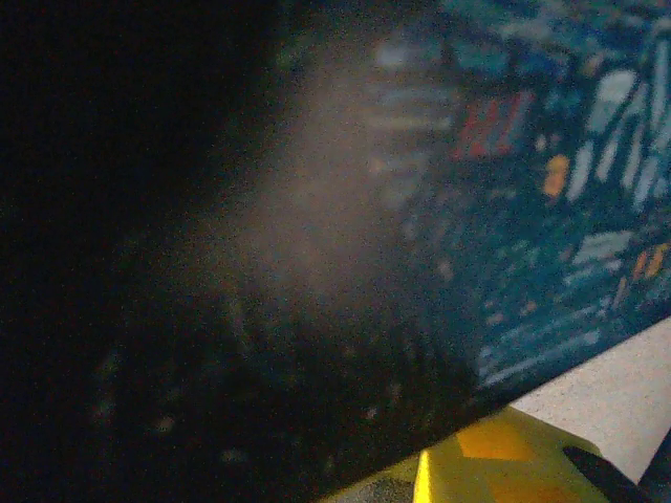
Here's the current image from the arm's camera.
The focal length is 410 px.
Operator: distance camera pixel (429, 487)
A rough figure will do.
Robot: The depth is 6 cm.
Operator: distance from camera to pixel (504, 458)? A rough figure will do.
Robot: Pixel (504, 458) sits about 6 cm away.
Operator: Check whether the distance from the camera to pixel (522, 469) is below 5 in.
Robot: yes
